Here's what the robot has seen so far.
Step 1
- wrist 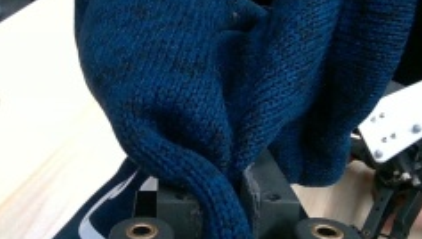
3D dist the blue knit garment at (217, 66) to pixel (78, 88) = 39.1 centimeters
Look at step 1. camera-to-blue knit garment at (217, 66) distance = 9.6 centimeters
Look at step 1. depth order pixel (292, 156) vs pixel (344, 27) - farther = pixel (292, 156)
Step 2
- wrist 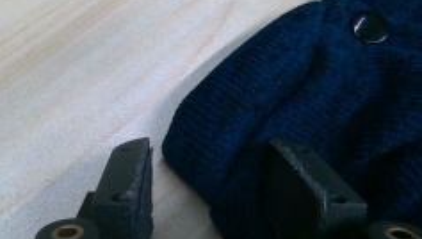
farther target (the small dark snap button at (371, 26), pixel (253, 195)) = the small dark snap button at (371, 26)
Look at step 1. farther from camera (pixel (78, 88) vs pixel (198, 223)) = pixel (78, 88)
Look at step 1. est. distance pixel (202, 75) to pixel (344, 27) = 3.5 centimeters
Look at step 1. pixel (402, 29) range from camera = 9.0 centimeters
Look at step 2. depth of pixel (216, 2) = 14.9 centimeters
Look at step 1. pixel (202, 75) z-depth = 8.9 centimeters
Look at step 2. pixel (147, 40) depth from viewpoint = 13.5 centimeters
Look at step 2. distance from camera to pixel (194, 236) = 11.0 centimeters
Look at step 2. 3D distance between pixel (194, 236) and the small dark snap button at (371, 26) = 8.2 centimeters
